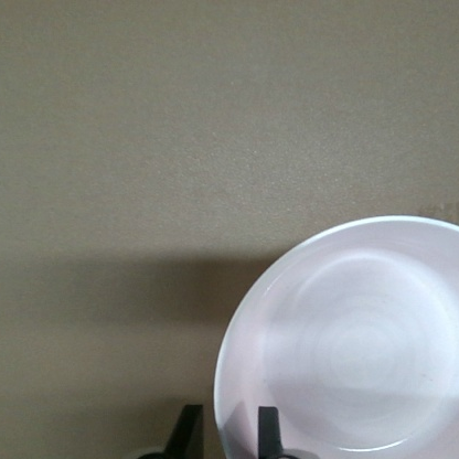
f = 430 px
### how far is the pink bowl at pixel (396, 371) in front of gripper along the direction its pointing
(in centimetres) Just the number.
2

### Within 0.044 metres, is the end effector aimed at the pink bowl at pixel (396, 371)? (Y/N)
N

